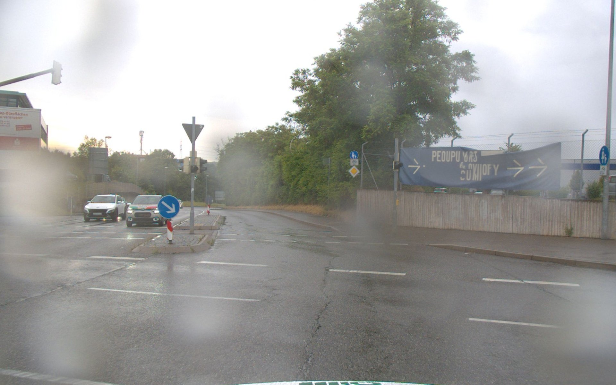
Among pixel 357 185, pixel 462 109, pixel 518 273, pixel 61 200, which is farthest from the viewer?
pixel 61 200

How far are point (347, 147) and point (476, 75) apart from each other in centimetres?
757

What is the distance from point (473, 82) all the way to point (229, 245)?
57.6ft

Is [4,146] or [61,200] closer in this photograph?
[61,200]

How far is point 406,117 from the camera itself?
24.8 meters

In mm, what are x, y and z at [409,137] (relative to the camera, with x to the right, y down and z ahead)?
(4583, -2371, 24697)

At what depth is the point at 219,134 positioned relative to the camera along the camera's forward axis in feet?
46.6

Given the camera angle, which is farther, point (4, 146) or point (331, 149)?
point (4, 146)

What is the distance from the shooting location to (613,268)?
35.5ft

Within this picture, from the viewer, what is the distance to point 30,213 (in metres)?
38.8

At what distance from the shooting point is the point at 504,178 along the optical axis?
1844 cm

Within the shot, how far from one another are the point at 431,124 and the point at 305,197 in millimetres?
21740

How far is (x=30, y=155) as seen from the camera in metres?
75.4

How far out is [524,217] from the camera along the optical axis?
17.8 metres

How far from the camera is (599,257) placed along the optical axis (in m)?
11.7

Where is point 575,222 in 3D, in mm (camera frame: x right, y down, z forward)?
(8304, 999, 16403)

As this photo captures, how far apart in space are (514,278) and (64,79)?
18.7 m

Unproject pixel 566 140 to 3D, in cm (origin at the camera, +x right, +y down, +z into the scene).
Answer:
(815, -150, 1666)

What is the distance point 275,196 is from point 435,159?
3972cm

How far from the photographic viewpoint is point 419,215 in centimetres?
2131

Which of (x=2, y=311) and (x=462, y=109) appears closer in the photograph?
(x=2, y=311)

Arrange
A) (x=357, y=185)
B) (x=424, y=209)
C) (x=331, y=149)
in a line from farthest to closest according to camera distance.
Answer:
(x=331, y=149) → (x=357, y=185) → (x=424, y=209)

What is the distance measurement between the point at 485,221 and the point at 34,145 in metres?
73.9
